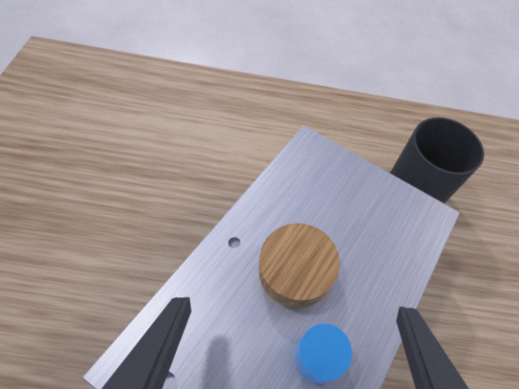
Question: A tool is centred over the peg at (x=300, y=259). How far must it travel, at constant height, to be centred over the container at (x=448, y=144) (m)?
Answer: 0.139

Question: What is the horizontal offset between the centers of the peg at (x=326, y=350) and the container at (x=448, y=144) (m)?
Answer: 0.165

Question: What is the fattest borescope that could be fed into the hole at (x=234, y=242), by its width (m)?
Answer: 0.007

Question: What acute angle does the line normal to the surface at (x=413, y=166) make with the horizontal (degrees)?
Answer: 0

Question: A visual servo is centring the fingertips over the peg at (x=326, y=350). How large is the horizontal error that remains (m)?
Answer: 0.021

